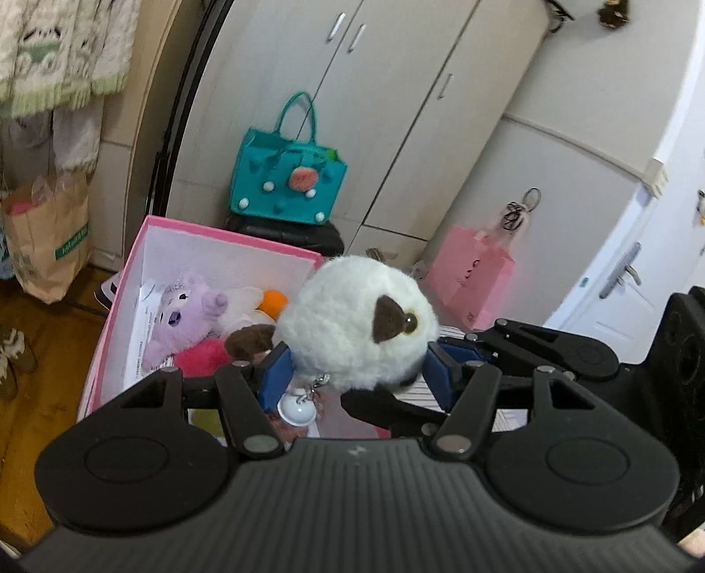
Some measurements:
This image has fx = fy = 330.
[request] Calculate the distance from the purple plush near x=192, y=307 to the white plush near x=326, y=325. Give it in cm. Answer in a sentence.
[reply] Measured point to point, the purple plush near x=192, y=307 and the white plush near x=326, y=325 are 18.3 centimeters apart.
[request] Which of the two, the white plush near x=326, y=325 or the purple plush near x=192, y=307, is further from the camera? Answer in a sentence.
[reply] Between the purple plush near x=192, y=307 and the white plush near x=326, y=325, the one that lies farther from the camera is the purple plush.
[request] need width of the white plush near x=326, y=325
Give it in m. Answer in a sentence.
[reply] Edge to edge, the white plush near x=326, y=325 spans 0.064 meters.
